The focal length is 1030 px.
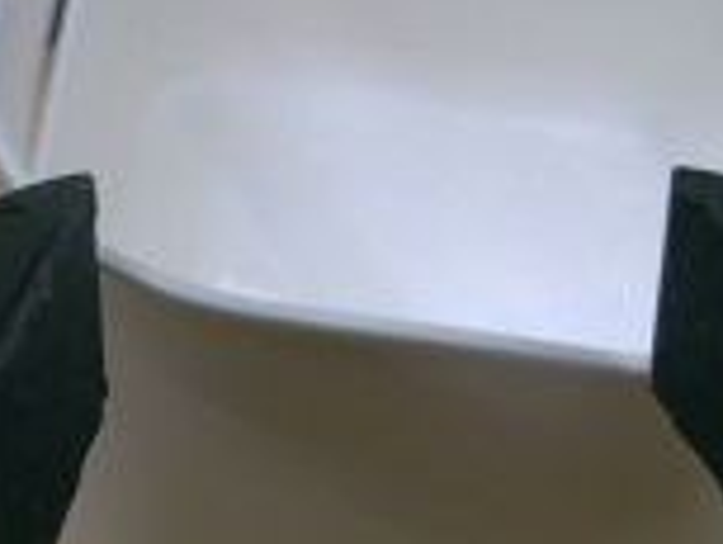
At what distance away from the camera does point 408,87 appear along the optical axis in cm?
32.5

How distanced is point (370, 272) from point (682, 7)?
5.21 inches

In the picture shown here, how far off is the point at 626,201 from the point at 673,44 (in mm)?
54

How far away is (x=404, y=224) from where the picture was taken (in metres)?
0.300

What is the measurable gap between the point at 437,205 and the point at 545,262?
35 millimetres

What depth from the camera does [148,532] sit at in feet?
0.604

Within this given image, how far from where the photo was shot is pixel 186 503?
17.6 centimetres

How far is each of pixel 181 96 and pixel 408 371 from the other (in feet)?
0.626

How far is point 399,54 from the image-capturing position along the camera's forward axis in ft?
1.056

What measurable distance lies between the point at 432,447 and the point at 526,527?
0.114 ft

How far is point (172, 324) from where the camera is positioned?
118 millimetres

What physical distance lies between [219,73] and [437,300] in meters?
0.095

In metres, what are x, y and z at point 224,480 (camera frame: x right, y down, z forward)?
(-0.022, 0.033, 0.169)

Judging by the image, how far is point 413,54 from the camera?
32.3 centimetres

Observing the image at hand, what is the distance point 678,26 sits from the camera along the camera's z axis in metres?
0.326

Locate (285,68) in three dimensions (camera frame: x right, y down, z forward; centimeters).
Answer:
(-2.4, -6.4, 31.5)

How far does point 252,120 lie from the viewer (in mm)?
308

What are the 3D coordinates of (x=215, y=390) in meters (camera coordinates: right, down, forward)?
(-0.020, 0.015, 0.138)
